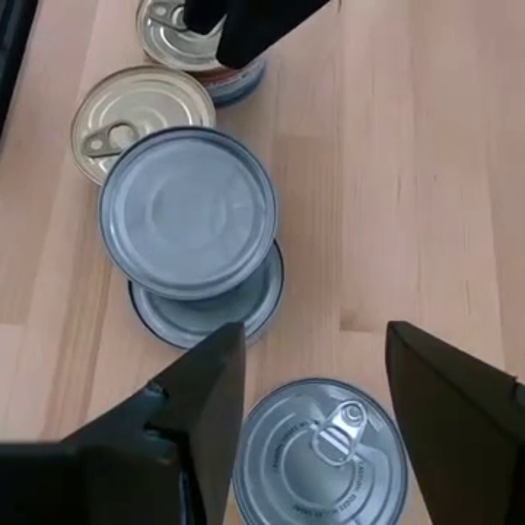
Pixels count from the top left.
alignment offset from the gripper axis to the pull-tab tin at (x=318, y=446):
1 centimeter right / 11 centimeters down
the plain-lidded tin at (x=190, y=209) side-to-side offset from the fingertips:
5 centimeters left
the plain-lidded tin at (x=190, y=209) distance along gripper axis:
13 centimeters
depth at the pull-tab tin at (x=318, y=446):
23 centimeters
